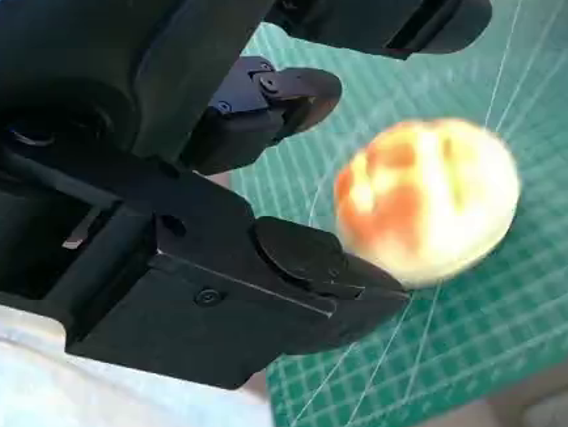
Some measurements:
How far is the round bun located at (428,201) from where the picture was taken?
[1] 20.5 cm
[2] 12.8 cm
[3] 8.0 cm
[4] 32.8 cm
1
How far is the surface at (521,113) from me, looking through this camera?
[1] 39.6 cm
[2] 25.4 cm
2
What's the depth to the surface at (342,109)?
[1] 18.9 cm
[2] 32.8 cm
2
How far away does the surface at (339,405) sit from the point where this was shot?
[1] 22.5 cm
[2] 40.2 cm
1
